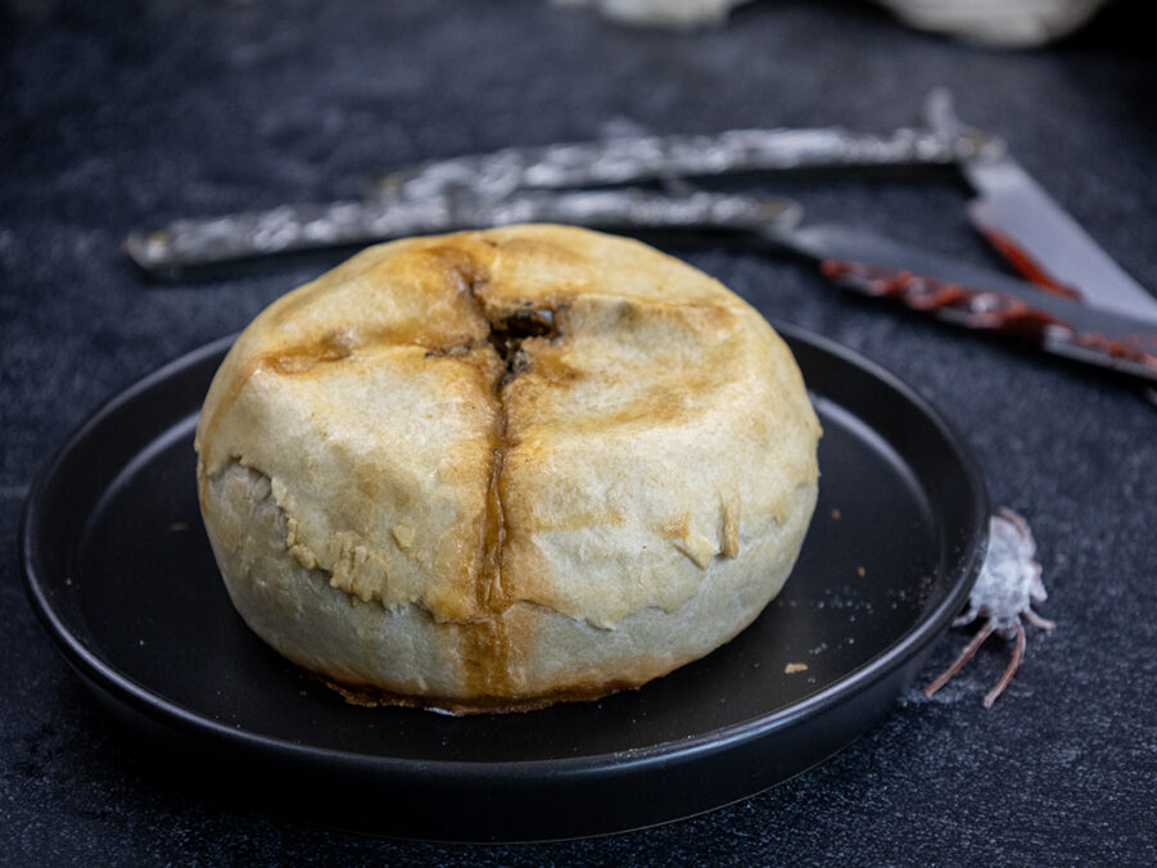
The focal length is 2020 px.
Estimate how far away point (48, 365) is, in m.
0.52
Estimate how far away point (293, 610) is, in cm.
37.4
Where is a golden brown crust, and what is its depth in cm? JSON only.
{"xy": [507, 469], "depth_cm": 36.7}
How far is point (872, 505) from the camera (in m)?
0.43
